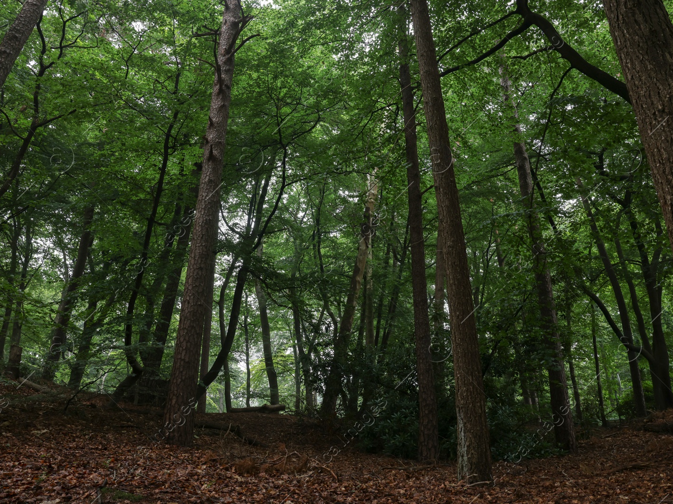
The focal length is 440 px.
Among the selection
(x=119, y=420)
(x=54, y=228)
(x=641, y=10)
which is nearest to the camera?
(x=641, y=10)

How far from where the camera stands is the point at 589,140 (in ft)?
24.5

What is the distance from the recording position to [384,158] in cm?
1002

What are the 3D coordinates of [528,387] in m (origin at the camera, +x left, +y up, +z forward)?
(-4.34, -3.07, 9.84)

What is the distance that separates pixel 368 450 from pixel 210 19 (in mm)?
11780

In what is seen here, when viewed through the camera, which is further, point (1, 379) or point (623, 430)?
point (623, 430)

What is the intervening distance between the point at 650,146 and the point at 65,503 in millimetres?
6141

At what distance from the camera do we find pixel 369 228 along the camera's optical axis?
14.0 metres

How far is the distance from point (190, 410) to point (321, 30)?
8.93 metres

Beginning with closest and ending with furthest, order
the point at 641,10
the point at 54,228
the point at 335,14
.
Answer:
the point at 641,10 → the point at 335,14 → the point at 54,228

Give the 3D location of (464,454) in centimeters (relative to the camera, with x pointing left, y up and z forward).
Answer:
(-165, -262, 562)

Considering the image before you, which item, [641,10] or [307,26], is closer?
[641,10]

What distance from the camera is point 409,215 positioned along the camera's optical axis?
917cm

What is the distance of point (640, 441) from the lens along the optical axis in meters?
8.96

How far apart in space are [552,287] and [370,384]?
208 inches

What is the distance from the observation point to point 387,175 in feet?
29.9

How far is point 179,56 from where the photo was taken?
430 inches

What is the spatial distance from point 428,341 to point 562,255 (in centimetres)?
310

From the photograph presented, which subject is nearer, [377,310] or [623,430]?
[623,430]

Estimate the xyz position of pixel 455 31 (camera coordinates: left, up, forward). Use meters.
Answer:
(-2.15, 3.98, 7.86)

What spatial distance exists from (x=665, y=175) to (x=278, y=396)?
15324 millimetres

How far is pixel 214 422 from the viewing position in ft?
32.8

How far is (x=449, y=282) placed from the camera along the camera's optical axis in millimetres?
6050
